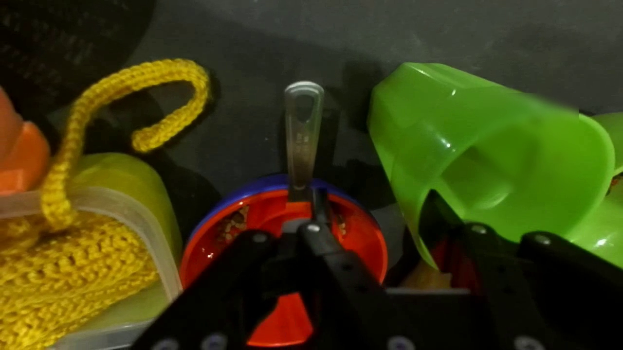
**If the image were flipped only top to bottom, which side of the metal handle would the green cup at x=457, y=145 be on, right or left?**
right

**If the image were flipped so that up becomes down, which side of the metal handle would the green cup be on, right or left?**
right

